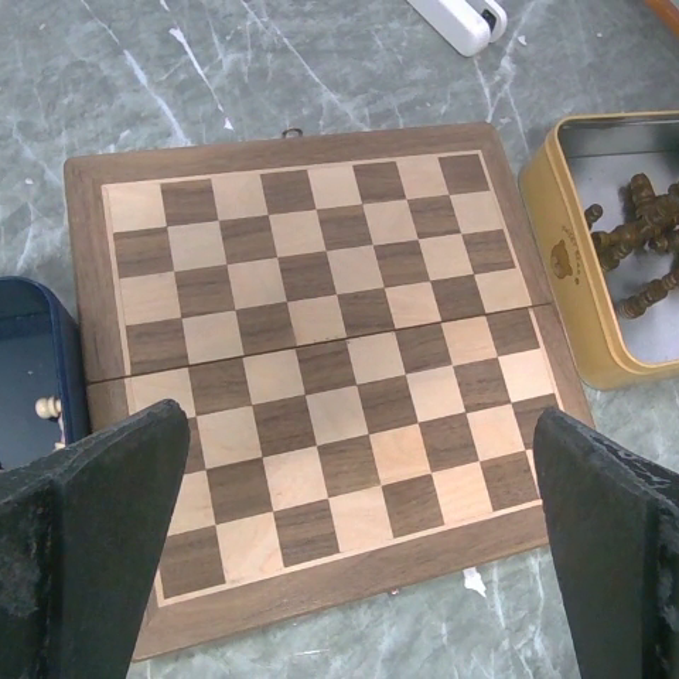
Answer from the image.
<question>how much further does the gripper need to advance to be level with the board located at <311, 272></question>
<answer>about 19.1 centimeters</answer>
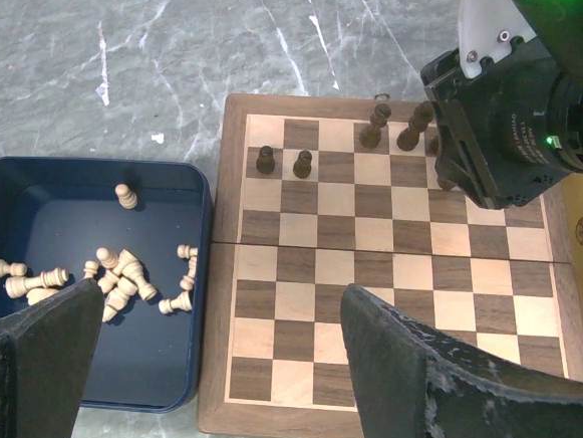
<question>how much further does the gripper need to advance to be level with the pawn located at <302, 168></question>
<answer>about 19.1 centimeters</answer>
